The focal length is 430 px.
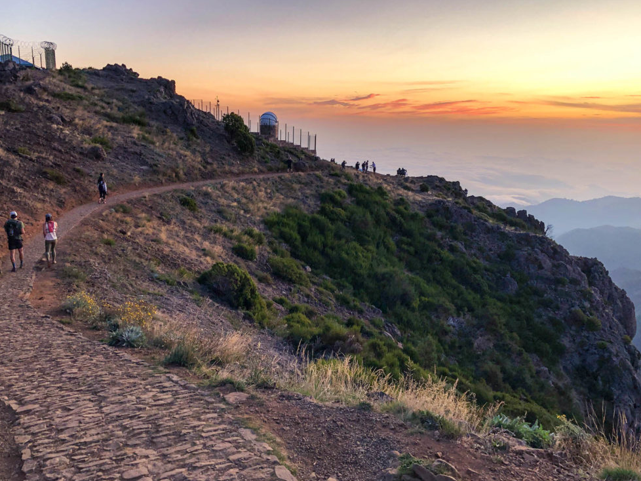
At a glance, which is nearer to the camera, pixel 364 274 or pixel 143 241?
pixel 143 241

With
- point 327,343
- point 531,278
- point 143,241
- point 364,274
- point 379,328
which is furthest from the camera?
point 531,278

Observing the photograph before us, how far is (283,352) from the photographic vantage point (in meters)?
12.7

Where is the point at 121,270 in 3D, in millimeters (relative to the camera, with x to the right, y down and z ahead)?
(-6431, 964, 13910)

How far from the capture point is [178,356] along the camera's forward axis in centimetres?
742

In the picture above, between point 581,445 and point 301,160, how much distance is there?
3757 centimetres

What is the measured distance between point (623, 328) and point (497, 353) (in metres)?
17.2

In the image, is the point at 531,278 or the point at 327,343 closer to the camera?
the point at 327,343

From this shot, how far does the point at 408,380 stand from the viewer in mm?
14243

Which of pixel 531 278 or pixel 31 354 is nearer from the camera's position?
pixel 31 354

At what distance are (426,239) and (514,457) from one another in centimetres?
2667

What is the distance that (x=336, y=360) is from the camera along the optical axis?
397 inches

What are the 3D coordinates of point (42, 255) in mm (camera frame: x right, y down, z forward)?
(-8854, 469, 13684)

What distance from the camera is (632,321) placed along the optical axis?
116 feet

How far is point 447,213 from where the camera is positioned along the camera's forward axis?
34.7 meters

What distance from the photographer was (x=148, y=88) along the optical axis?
4292 centimetres

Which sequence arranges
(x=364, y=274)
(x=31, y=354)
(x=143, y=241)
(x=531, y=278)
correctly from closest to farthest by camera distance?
1. (x=31, y=354)
2. (x=143, y=241)
3. (x=364, y=274)
4. (x=531, y=278)

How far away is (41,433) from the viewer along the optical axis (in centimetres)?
504

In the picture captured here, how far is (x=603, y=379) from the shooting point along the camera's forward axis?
78.7 feet

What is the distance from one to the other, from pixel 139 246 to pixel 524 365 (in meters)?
19.6

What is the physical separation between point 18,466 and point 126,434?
105cm

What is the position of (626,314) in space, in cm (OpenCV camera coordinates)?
(2477, 603, 3498)

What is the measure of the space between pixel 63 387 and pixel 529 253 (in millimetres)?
30820
